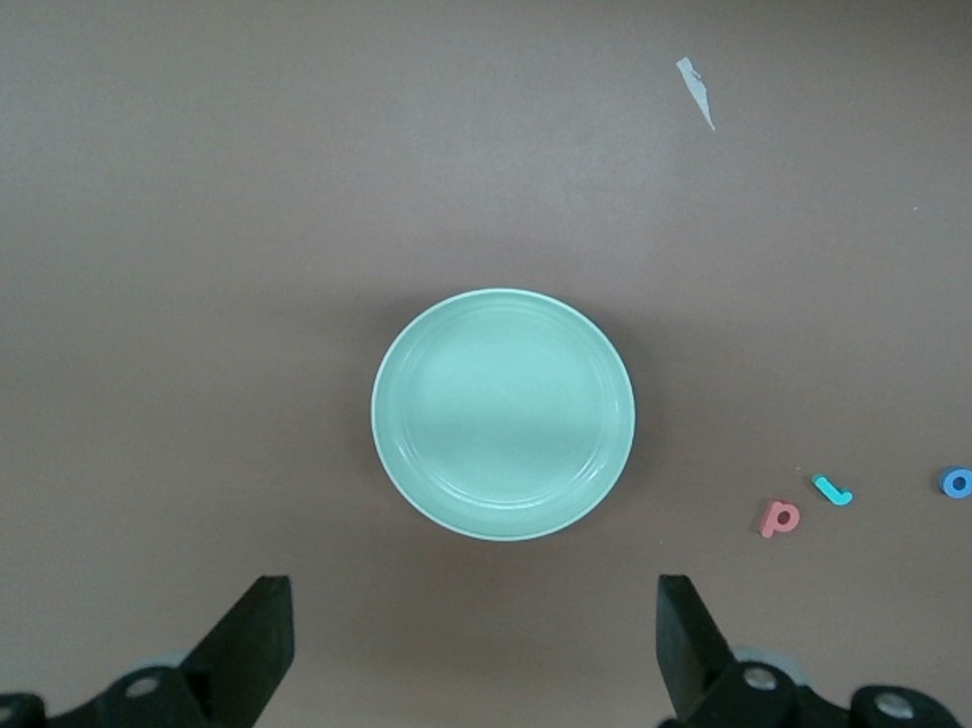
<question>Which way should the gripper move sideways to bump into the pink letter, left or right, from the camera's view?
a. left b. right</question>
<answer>b</answer>
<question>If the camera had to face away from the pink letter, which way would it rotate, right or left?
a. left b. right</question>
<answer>a</answer>
